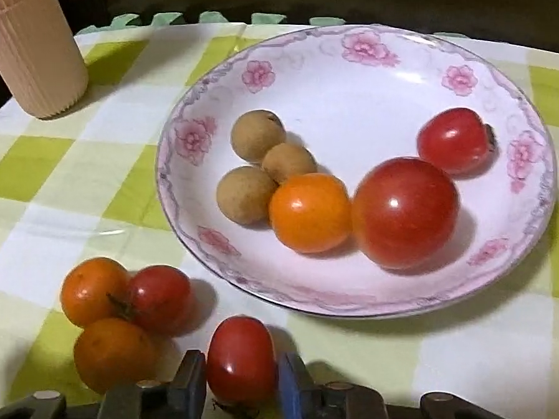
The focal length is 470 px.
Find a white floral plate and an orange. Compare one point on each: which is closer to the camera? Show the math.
White floral plate: pixel (351, 91), depth ≈ 24.4 cm
Orange: pixel (310, 207), depth ≈ 17.8 cm
Compare the depths: 17.8 < 24.4
Closer to the camera: orange
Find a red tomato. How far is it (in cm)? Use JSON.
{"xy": [407, 203], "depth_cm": 15.5}
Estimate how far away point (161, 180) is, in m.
0.20
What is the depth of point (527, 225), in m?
0.15
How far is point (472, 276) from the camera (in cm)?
15.1
